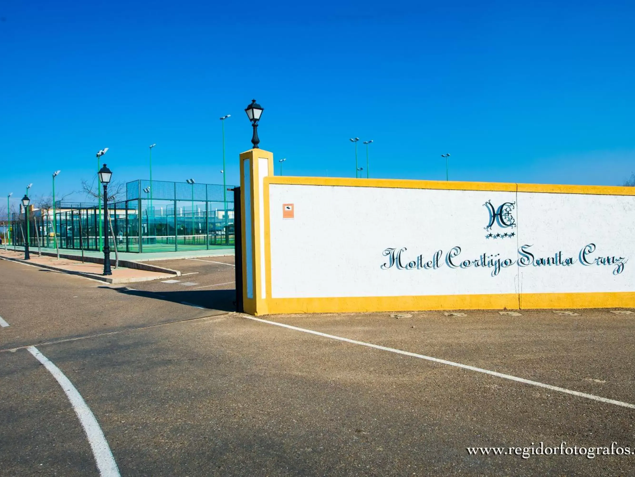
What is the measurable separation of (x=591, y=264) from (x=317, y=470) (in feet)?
29.6

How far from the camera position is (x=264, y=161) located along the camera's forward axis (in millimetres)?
9709

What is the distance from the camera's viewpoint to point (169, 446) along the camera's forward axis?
12.7 feet

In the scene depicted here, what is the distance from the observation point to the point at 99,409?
4.71 metres

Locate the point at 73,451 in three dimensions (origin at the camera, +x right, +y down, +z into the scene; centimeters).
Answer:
(-187, 163, 382)

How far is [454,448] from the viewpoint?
12.4ft

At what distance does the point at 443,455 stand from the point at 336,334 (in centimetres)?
429

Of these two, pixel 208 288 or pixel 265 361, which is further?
pixel 208 288

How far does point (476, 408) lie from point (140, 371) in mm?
3861

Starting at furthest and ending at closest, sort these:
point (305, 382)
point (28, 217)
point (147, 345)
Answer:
1. point (28, 217)
2. point (147, 345)
3. point (305, 382)

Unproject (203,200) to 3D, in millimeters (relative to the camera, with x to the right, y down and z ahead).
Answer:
(-7192, -2418, 31329)

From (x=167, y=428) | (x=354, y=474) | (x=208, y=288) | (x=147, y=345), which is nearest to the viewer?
(x=354, y=474)

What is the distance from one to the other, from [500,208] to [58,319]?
9129 millimetres

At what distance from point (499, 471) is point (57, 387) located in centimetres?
453

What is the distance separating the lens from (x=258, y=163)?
959 cm

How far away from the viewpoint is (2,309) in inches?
442

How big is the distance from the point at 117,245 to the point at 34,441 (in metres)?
32.1

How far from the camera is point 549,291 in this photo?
1023cm

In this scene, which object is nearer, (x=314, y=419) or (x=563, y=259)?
(x=314, y=419)

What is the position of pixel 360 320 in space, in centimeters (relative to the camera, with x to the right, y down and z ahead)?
(80, 151, 913)

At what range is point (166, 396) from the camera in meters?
5.03

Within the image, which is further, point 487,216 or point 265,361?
point 487,216

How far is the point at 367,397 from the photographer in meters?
4.92
